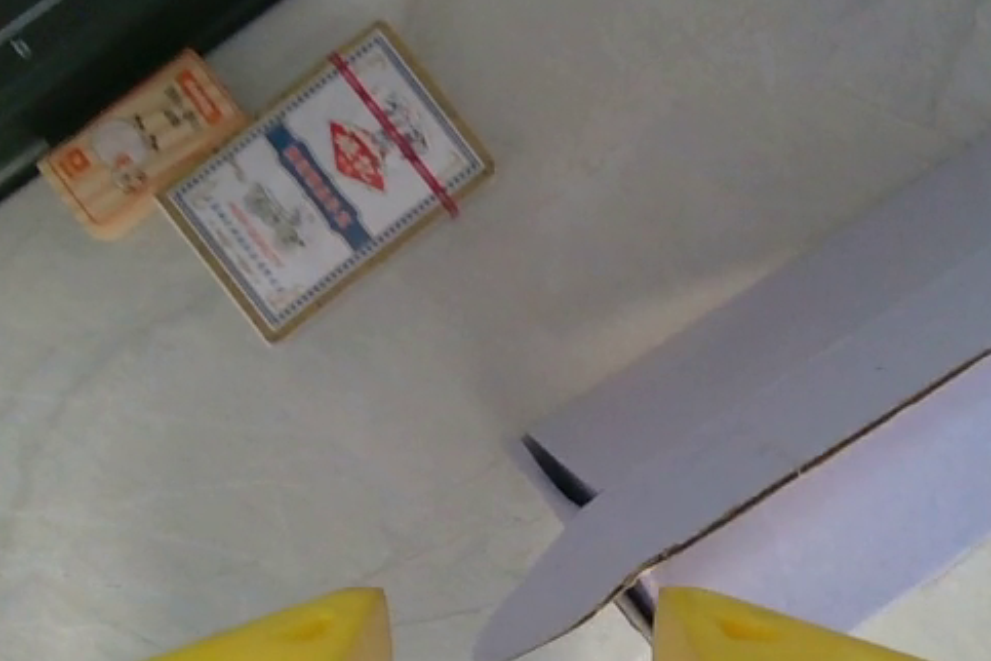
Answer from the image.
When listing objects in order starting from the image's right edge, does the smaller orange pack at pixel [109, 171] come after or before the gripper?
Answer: after
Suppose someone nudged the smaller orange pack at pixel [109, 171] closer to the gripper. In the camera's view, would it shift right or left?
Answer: right
